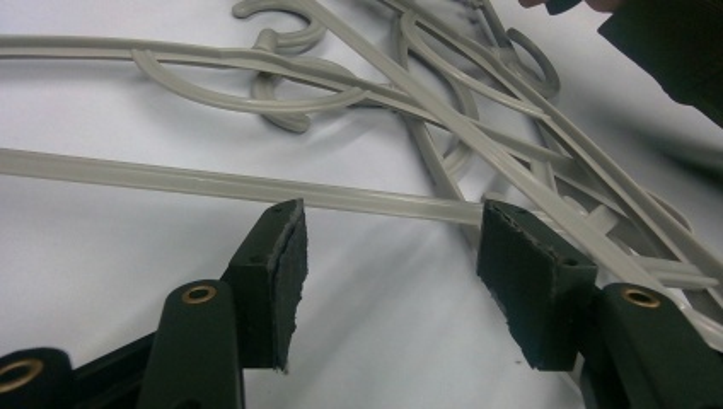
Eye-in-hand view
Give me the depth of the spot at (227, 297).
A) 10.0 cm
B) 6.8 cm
B
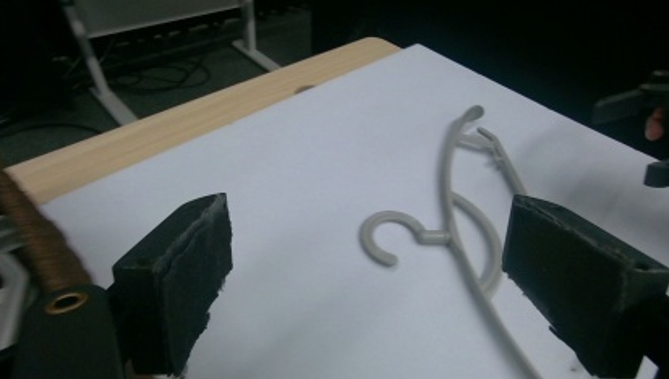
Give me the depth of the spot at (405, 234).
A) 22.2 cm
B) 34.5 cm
B
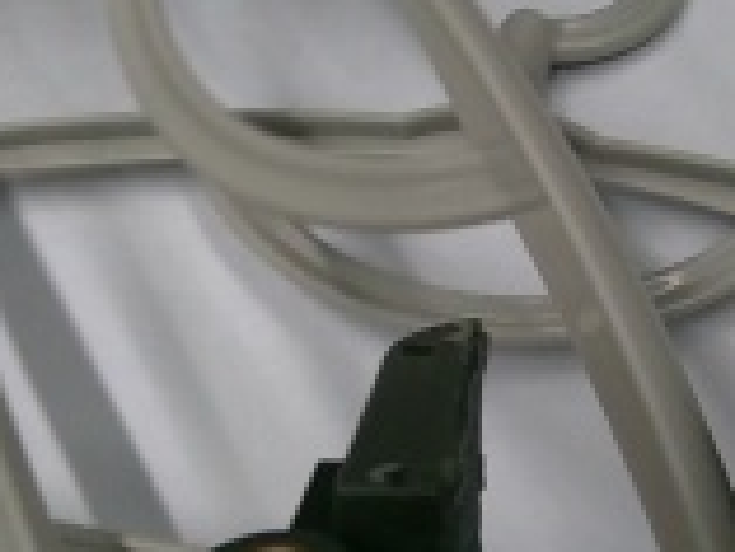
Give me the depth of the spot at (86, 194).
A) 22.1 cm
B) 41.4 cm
A
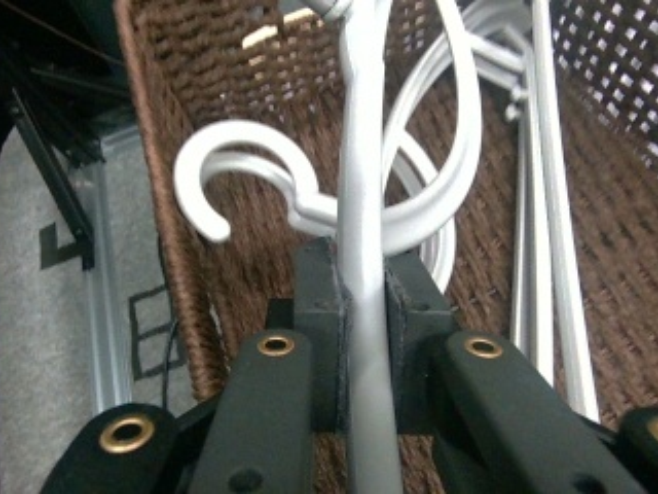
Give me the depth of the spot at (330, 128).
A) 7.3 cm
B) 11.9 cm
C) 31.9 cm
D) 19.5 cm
C
